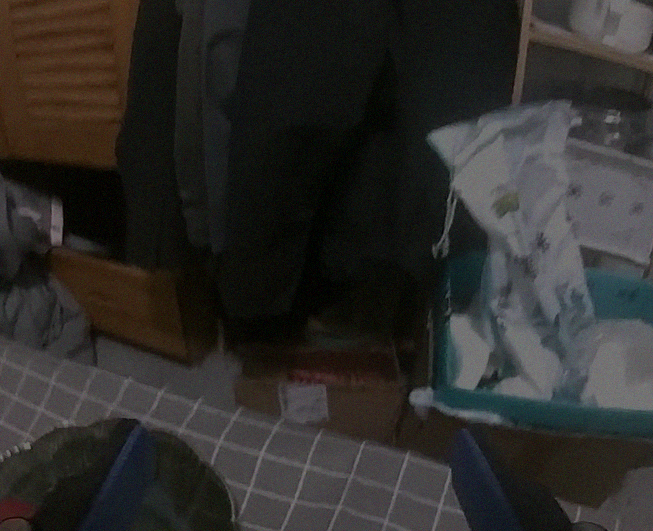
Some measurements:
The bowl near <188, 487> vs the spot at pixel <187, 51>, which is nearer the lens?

bowl near <188, 487>

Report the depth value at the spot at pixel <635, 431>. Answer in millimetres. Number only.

521

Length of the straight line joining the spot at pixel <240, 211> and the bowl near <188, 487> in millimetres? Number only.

334

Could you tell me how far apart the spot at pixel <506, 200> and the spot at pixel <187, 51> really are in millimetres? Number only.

409

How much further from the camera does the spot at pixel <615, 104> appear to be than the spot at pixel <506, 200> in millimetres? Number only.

227

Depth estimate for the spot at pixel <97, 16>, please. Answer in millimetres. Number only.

651

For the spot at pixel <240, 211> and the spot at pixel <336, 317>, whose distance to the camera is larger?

spot at pixel <336, 317>

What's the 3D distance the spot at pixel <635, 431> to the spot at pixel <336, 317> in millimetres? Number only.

596

